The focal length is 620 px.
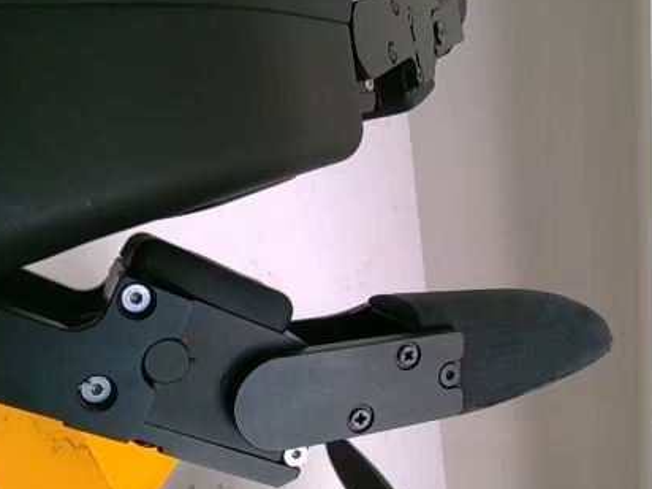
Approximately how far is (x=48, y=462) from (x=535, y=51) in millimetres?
502

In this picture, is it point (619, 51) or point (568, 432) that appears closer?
point (619, 51)

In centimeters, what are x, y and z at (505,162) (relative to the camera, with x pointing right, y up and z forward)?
(16.0, 7.3, 56.6)

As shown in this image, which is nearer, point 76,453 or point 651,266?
point 76,453

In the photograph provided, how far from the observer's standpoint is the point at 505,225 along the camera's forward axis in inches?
23.04

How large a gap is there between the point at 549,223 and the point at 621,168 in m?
0.075

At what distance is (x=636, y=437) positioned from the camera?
628mm

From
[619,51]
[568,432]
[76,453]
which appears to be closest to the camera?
[76,453]

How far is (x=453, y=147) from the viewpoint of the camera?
570mm

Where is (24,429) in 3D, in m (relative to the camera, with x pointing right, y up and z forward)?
(-0.075, -0.046, 0.150)

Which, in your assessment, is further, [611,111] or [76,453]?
[611,111]

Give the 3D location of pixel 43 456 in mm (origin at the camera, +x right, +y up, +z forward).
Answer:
(-72, -54, 153)

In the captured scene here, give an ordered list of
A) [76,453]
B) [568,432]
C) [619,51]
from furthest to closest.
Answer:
[568,432], [619,51], [76,453]

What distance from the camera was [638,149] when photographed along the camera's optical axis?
52.7cm

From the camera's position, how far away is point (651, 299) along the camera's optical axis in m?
0.544

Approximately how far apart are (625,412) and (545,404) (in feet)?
0.254

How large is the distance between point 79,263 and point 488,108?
0.436 meters

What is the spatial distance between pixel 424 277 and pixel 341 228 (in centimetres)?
22.0

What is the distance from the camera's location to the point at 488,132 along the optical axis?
56.1cm

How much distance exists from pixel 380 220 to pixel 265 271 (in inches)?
7.39

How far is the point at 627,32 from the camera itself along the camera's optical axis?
511 millimetres

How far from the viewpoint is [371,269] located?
1.541ft

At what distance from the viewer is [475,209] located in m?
0.585
